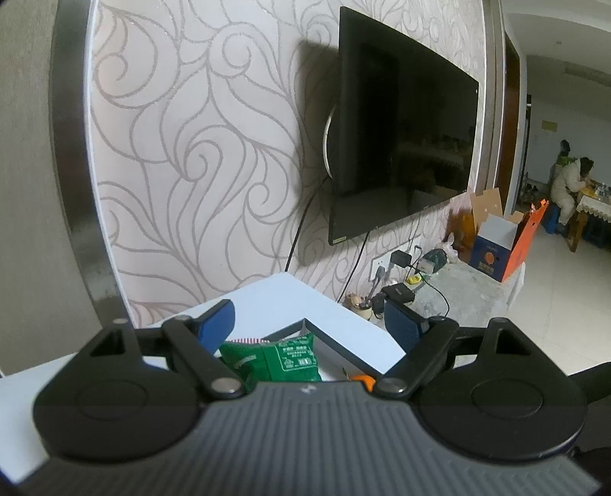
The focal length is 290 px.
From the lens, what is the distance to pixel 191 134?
0.433 m

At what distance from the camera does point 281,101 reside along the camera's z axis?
0.525 meters

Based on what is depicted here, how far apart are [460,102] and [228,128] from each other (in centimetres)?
87.6

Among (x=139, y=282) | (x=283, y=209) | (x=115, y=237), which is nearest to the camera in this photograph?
(x=115, y=237)

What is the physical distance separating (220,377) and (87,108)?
16.96 inches

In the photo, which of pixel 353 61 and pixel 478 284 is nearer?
pixel 353 61

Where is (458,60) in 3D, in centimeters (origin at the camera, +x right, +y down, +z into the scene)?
(68.2, -79.9, 98.4)

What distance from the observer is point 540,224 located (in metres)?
3.138

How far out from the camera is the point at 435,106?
75.8 cm

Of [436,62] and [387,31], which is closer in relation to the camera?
[387,31]

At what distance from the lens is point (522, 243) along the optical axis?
107.5cm

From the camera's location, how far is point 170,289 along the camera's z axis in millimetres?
497

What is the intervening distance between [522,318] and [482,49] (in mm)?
1761

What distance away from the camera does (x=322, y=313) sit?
41.7 cm

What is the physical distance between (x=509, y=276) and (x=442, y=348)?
1.453 metres

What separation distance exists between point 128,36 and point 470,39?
4.949 feet

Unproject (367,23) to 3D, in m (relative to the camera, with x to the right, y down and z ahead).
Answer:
(0.124, -0.452, 0.474)

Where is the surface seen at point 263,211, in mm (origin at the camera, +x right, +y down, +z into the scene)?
(-96, -50, 589)

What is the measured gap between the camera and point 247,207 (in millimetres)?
561

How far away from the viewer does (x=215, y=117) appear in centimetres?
45.2

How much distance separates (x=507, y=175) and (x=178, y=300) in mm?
3065

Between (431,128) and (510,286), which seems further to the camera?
(510,286)

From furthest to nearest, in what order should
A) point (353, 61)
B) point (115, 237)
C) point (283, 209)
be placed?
point (283, 209), point (353, 61), point (115, 237)
